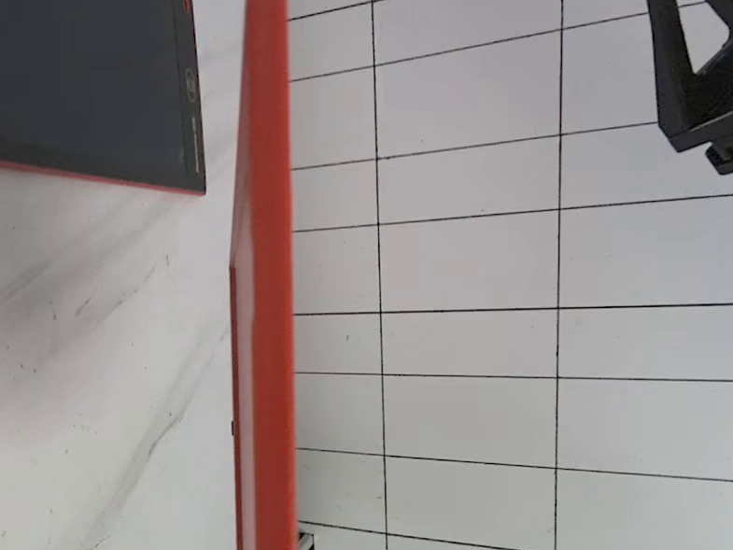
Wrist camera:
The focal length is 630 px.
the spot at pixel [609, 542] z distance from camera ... 0.608 m.
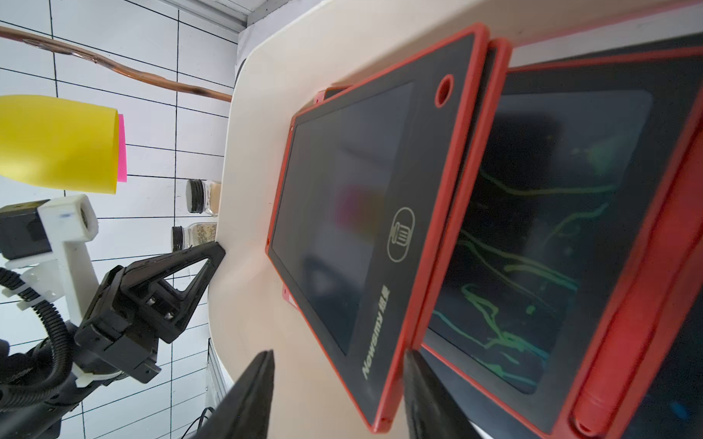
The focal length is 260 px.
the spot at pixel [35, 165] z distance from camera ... 0.209 m.
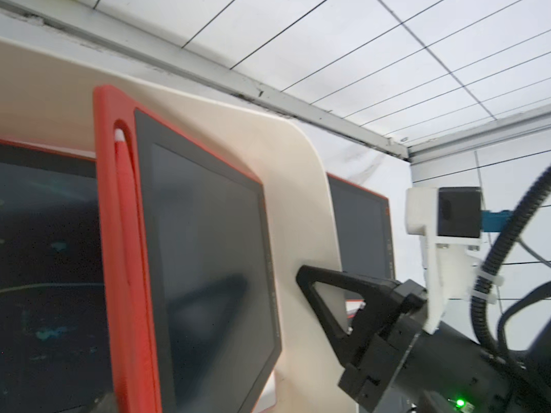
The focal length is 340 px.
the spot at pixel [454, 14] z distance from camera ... 0.316 m.
